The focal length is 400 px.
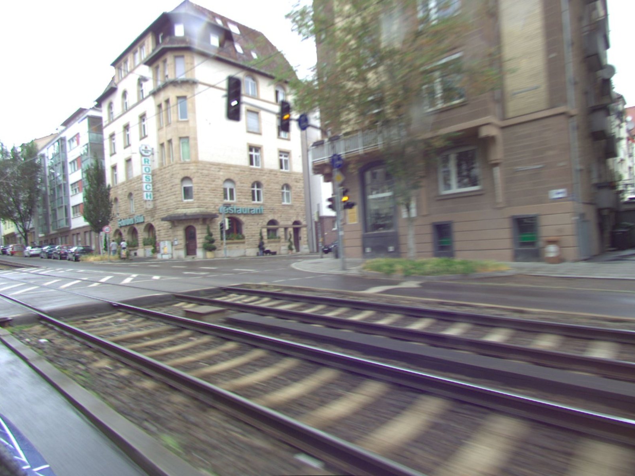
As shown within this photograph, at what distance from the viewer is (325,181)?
44339 mm

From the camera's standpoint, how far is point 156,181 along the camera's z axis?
3527cm

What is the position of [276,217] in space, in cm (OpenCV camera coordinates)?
(-403, -194, 3918)

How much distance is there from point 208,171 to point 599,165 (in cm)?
2719

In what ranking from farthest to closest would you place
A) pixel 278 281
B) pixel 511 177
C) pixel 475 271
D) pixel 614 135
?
pixel 614 135 > pixel 511 177 > pixel 475 271 > pixel 278 281

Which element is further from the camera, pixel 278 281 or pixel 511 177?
pixel 511 177

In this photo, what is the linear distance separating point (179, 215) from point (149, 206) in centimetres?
541

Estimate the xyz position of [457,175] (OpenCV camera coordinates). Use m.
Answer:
(5.86, -2.53, 16.48)

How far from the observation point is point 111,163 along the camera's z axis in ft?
139

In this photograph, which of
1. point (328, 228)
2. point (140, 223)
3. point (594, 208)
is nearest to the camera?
point (594, 208)

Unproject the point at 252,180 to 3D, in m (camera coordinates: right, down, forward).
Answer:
(-6.65, -5.70, 40.59)

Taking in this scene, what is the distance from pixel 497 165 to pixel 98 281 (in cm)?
1415

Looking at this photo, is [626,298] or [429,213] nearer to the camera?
[626,298]

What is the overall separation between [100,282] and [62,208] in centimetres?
5001

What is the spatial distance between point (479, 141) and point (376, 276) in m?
8.76

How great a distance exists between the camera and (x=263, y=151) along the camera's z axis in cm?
3797

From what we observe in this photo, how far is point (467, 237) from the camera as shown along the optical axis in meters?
16.0

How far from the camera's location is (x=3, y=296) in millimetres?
9088

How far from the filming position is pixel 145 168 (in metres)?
34.7

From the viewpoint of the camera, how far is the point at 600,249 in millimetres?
15543

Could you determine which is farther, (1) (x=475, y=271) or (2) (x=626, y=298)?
(1) (x=475, y=271)

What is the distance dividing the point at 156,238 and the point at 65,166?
28.4m

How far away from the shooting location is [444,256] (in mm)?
12483
